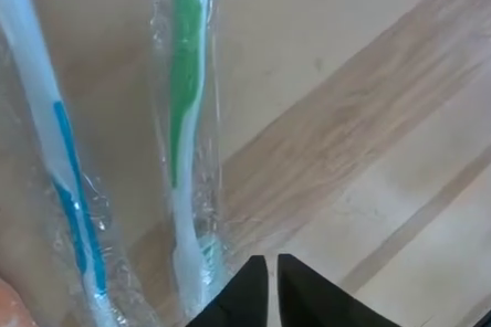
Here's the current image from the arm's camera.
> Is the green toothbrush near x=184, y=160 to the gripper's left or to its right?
left
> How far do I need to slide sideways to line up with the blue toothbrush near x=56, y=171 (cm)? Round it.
6 left
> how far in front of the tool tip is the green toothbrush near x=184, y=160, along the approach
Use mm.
16
